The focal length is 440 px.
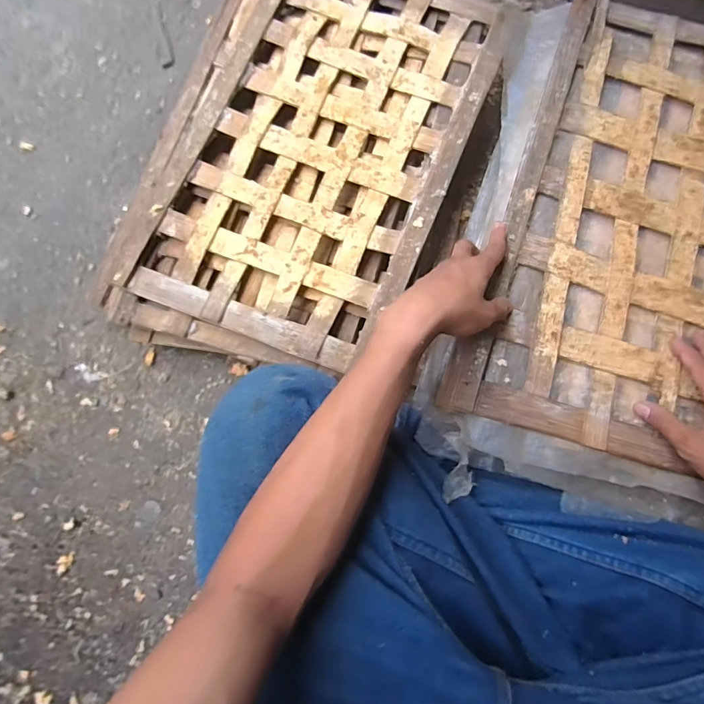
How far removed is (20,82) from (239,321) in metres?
0.578

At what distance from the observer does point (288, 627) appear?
0.313 meters

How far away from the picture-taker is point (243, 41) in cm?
57.4

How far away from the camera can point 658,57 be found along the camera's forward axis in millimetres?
479

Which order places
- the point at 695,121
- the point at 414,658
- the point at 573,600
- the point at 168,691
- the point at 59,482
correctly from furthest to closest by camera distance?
the point at 59,482
the point at 695,121
the point at 573,600
the point at 414,658
the point at 168,691

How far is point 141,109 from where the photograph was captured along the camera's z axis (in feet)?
2.244

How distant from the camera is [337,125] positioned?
0.557 metres

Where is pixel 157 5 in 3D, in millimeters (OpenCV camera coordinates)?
(-309, -563, 711)

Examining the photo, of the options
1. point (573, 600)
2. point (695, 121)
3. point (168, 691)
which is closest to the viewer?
point (168, 691)

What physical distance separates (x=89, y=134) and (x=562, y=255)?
69.7 centimetres

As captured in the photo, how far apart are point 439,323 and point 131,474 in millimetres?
439

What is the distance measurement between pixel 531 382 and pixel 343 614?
26.4 cm

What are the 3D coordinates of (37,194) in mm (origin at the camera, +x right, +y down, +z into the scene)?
(-451, -234, 676)

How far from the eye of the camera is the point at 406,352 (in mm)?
349

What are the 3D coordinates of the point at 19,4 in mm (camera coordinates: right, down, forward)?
(-539, -574, 743)

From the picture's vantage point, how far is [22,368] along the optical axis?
2.064 ft

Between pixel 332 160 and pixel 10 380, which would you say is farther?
pixel 10 380

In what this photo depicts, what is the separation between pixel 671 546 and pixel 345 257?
433mm

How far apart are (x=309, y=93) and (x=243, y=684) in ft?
1.969

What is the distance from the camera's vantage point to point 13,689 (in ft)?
1.794

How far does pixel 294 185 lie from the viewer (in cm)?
56.3

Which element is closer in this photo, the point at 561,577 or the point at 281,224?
the point at 561,577
